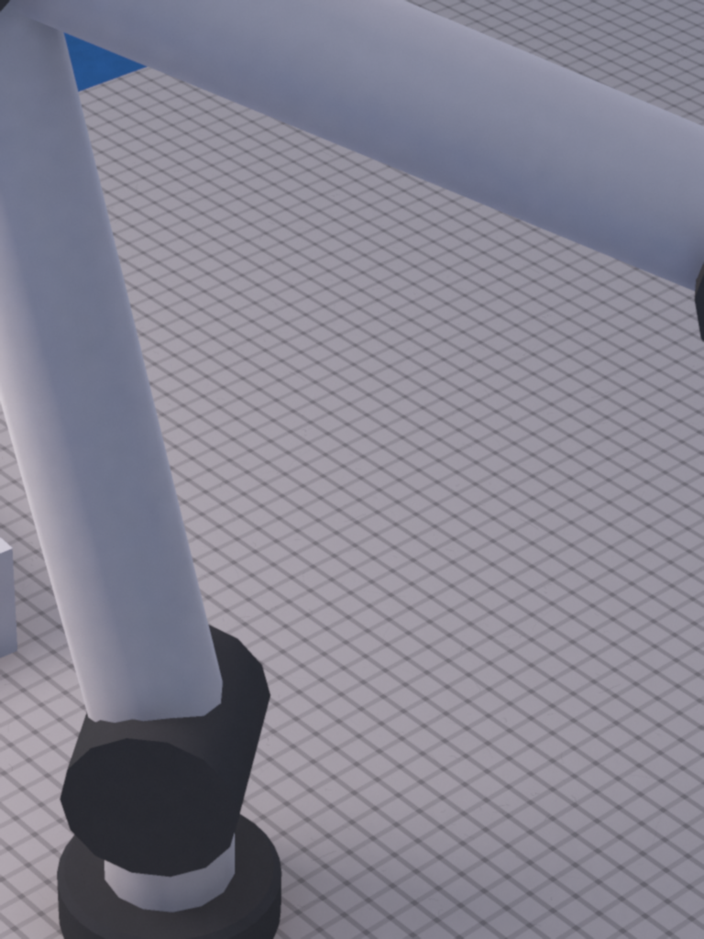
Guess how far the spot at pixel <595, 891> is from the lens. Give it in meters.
The spot at pixel <595, 891> sits about 1.56 m away.

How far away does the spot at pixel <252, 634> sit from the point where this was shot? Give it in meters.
It's 1.73 m away.

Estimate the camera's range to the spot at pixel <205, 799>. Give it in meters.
Estimated at 1.42 m.

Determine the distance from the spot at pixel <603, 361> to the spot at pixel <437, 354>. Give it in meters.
approx 0.11 m

